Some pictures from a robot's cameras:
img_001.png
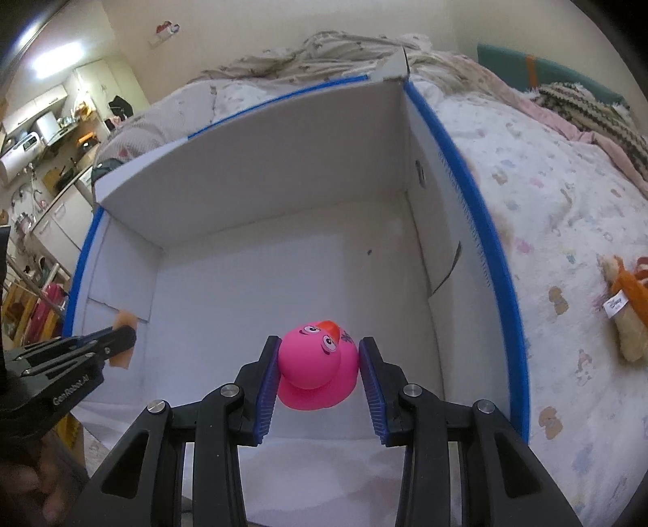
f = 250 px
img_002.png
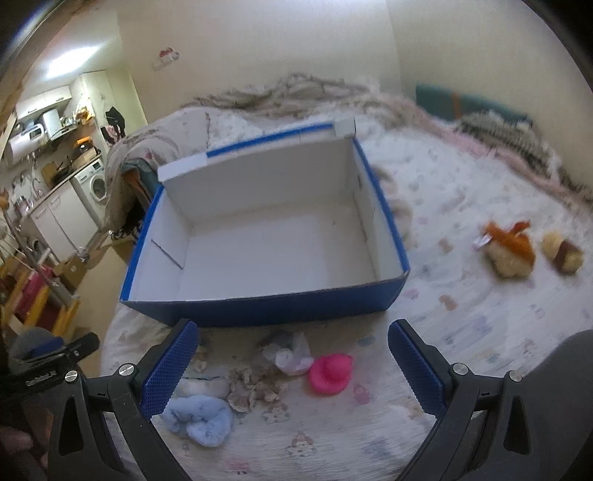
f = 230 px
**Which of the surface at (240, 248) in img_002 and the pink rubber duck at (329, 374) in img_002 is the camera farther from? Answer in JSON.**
{"answer": "surface at (240, 248) in img_002"}

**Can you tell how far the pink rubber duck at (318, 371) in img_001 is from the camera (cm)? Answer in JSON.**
{"answer_cm": 10}

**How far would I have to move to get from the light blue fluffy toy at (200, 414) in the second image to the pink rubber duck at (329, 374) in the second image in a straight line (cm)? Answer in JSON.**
{"answer_cm": 14}

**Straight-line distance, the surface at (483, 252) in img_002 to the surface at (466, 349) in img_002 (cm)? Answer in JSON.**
{"answer_cm": 18}

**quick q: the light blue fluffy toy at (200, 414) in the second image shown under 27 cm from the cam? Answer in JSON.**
{"answer": true}

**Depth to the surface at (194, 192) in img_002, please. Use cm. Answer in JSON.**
{"answer_cm": 37}

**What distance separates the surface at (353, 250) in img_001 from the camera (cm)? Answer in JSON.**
{"answer_cm": 22}

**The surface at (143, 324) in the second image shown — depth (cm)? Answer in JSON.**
{"answer_cm": 32}

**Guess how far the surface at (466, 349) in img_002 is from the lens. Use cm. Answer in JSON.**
{"answer_cm": 20}

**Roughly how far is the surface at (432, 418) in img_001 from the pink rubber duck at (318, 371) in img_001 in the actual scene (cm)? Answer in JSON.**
{"answer_cm": 5}

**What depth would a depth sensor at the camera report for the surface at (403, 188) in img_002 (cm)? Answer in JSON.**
{"answer_cm": 46}

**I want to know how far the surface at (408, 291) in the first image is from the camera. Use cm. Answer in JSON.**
{"answer_cm": 19}

